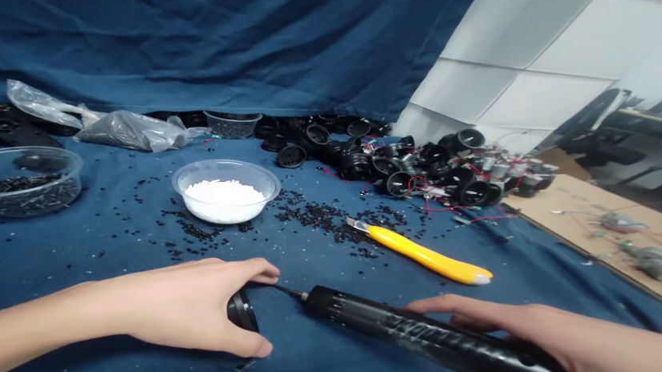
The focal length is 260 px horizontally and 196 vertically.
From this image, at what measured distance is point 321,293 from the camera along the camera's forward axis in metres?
0.237

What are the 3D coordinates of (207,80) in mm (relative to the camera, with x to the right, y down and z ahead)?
(-267, -314, 539)

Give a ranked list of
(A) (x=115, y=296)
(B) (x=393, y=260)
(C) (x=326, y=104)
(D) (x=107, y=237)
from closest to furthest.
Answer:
1. (A) (x=115, y=296)
2. (D) (x=107, y=237)
3. (B) (x=393, y=260)
4. (C) (x=326, y=104)

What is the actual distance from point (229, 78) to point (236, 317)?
24.23 inches

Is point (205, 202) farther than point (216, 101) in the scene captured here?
No

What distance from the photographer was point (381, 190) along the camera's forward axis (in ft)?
1.728

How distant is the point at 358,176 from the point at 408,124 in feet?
1.237

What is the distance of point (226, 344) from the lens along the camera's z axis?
5.37 inches

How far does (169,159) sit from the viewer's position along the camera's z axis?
1.363ft

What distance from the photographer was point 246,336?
5.92 inches

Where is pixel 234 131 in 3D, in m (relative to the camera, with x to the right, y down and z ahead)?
(-0.227, -0.179, 0.595)

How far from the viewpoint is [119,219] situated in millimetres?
258

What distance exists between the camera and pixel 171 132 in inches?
16.27

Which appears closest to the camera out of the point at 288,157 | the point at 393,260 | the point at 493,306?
the point at 493,306

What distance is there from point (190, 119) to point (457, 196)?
0.578m

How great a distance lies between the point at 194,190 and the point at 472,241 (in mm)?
417

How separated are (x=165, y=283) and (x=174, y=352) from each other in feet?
0.333

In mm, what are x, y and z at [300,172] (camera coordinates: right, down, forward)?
(-60, -36, 509)

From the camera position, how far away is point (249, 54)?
541 millimetres

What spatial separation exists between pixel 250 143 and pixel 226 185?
0.824ft

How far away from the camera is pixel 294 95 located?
2.098 feet

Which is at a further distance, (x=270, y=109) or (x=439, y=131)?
(x=439, y=131)

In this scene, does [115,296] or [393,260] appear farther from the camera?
[393,260]
